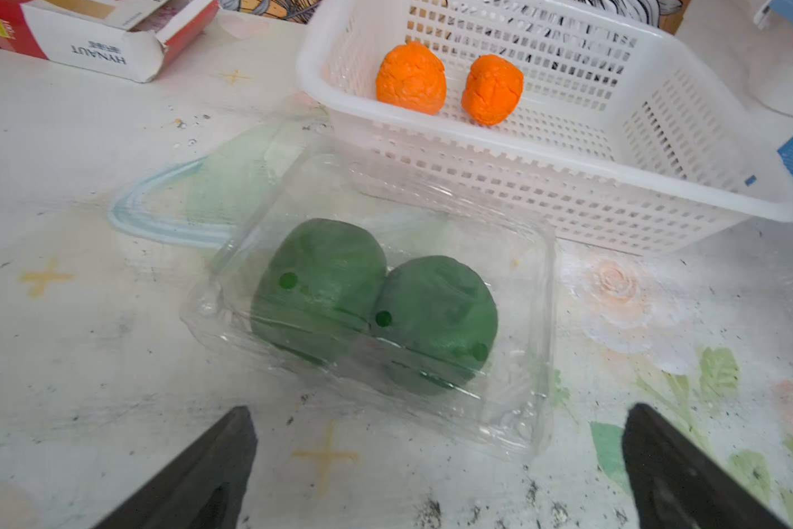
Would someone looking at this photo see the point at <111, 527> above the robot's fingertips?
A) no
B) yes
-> A)
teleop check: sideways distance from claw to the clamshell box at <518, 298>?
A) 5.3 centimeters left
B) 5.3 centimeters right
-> B)
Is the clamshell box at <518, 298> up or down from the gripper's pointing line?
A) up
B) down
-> B)
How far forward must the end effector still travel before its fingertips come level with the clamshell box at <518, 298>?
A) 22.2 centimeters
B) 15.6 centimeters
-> B)
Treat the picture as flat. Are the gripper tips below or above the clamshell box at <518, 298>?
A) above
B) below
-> B)
